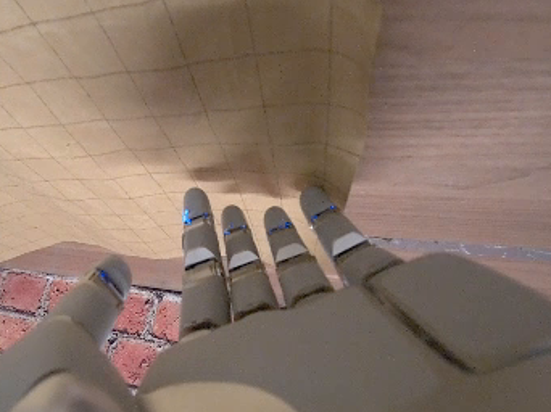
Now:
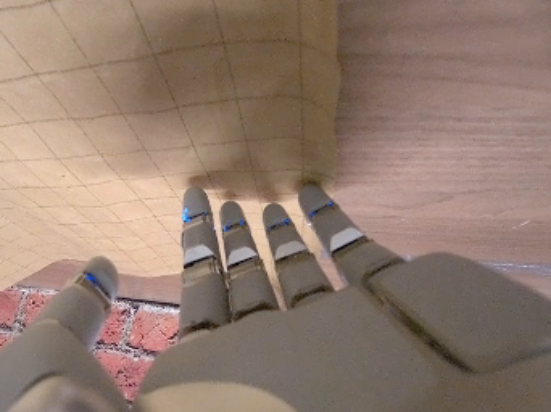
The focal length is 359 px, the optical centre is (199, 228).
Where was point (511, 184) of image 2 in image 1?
out of view
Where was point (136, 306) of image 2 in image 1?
[157, 295]
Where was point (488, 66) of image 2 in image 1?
out of view
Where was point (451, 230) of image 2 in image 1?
[518, 215]
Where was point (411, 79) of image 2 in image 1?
[503, 18]
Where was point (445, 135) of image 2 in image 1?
[533, 94]
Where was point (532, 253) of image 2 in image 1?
out of view
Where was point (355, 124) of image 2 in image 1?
[422, 81]
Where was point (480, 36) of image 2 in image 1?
out of view
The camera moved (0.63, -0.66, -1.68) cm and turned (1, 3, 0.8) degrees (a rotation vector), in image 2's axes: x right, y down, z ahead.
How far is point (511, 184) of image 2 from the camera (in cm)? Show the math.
Match in image 1: out of view, so can't triangulate
Depth ≈ 16.2 cm
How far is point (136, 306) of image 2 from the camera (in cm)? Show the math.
Match in image 1: (157, 295)
Lens distortion: small, but non-square pixels can throw off triangulation
Depth ≈ 56.9 cm
